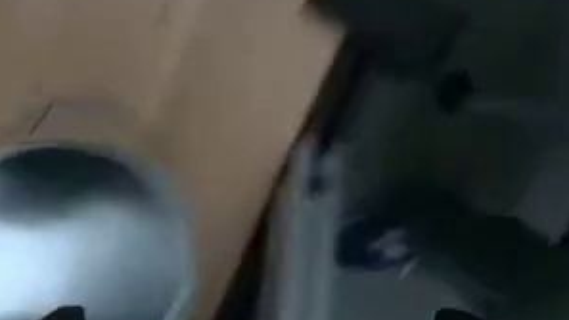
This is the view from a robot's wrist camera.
I'd like the distance from the camera to the surface at (349, 23). Depth: 0.286 m.
Depth-wise, the surface at (64, 292) or the surface at (269, 121): which comes first? Pretty sure it's the surface at (64, 292).
How far is the surface at (87, 8) from where the picture was taken? It's about 0.254 m away.
